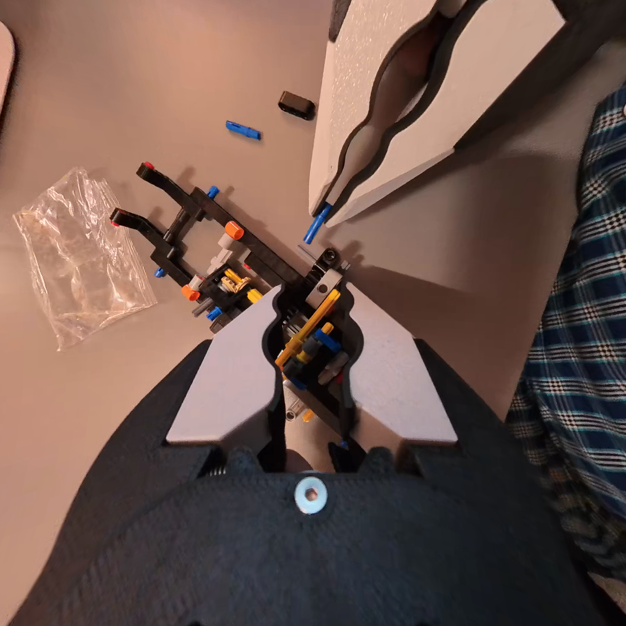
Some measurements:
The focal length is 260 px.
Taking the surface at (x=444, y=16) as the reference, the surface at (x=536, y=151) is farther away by 4 centimeters.
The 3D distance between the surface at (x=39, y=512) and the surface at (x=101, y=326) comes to 14 centimeters.
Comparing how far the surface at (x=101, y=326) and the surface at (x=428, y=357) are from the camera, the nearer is the surface at (x=428, y=357).
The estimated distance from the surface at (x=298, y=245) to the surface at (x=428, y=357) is 11 centimeters.
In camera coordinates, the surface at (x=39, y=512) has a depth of 19 centimeters.
